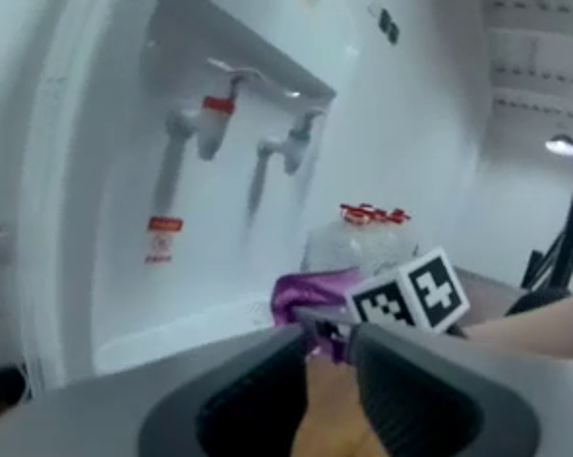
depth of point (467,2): 171 cm
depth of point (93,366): 20 cm
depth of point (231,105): 20 cm
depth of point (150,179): 22 cm
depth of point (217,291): 33 cm
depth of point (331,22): 26 cm
